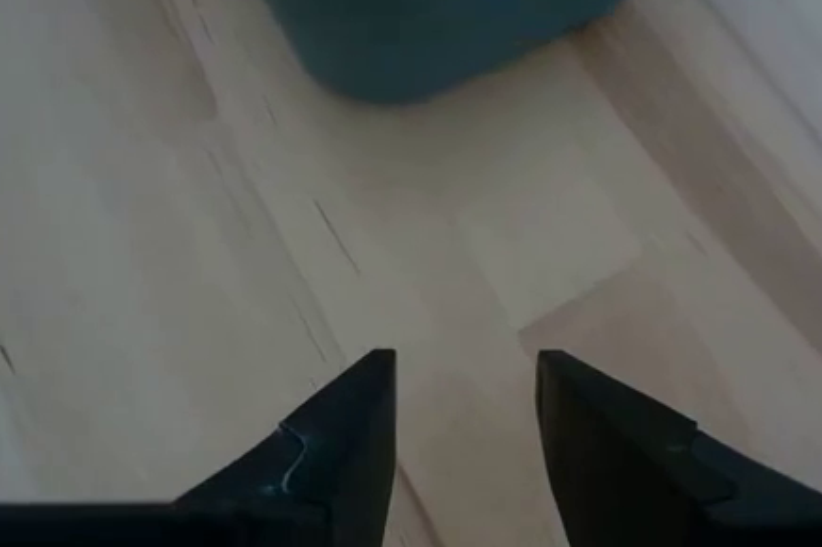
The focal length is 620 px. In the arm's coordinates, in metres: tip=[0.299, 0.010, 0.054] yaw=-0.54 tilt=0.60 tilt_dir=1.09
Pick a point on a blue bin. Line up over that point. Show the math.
Blue bin: pixel (410, 0)
Spot straight below the gripper: (451, 387)
Gap right in the picture ≈ -0.010 m
Gap up in the picture ≈ 0.078 m
Picture right, in the arm's axes = (cos(yaw), sin(yaw)) = (cos(-0.54), sin(-0.54)) = (0.858, -0.514)
Picture up, in the arm's axes = (-sin(yaw), cos(yaw)) = (0.514, 0.858)
Move = gap right × picture right + gap up × picture up = -0.010 × (0.858, -0.514) + 0.078 × (0.514, 0.858) = (0.032, 0.072) m
Target = tip + move = (0.299, 0.010) + (0.032, 0.072) = (0.331, 0.082) m
Length of the move = √(0.032² + 0.072²) = 0.079 m
Lined up before the move (within 0.02 m)? 0.079 ≥ 0.02, so no
